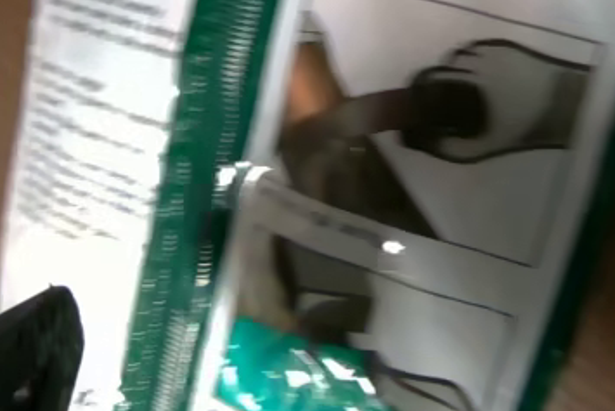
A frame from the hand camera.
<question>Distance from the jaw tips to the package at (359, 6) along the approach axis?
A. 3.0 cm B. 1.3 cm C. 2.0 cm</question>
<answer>A. 3.0 cm</answer>
